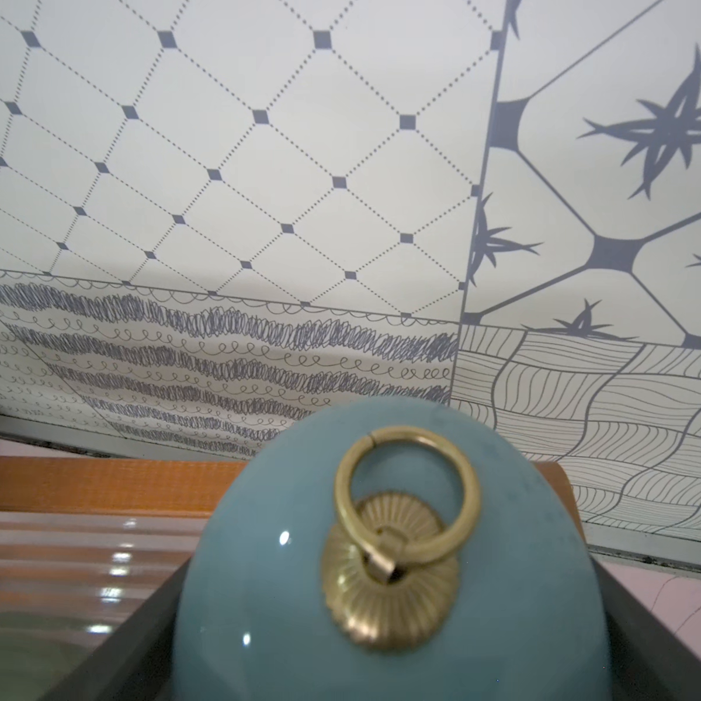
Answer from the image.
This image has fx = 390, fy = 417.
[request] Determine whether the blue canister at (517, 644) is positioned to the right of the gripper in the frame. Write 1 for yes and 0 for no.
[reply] 1
